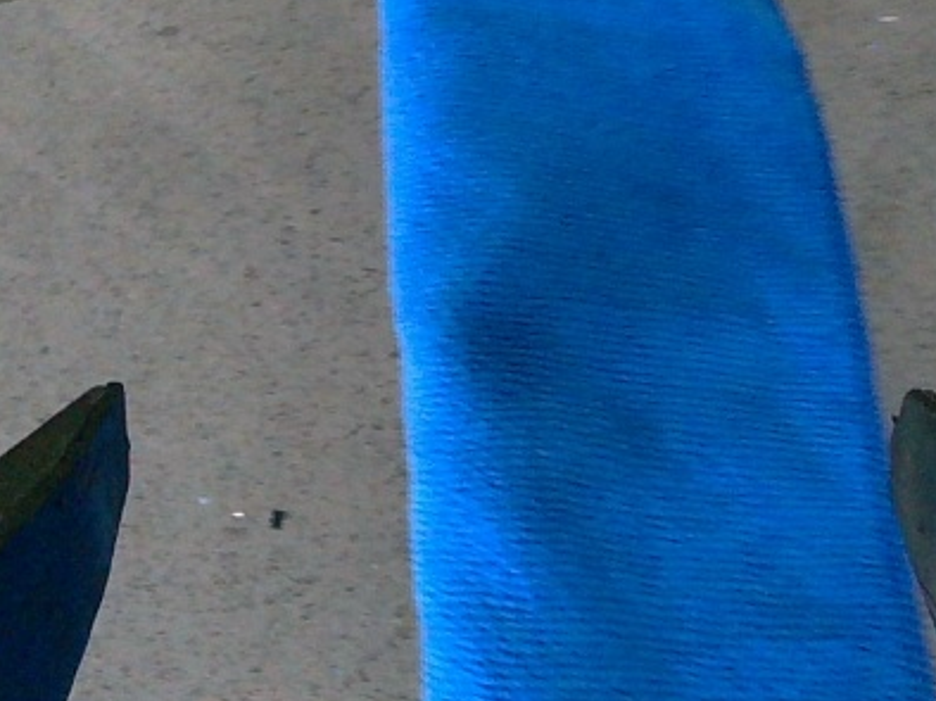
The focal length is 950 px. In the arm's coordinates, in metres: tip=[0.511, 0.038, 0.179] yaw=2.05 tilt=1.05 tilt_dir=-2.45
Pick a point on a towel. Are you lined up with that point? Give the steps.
Towel: at (661, 561)
Going straight down, the gripper lands at: (624, 573)
Error right in the picture: about 0.007 m
Error up in the picture: about 0.003 m
Picture right, in the arm's axes = (cos(yaw), sin(yaw)) = (cos(2.05), sin(2.05)) = (-0.461, 0.887)
Picture up, in the arm's axes = (-sin(yaw), cos(yaw)) = (-0.887, -0.461)
Move = error right * picture right + error up * picture up = 0.007 * (-0.461, 0.887) + 0.003 * (-0.887, -0.461) = (-0.006, 0.005) m
Goal = tip + move = (0.511, 0.038) + (-0.006, 0.005) = (0.505, 0.043) m
Length of the move = sqrt((-0.006)^2 + 0.005^2) = 0.008 m
Lined up (within 0.02 m)? 0.008 < 0.02, so yes
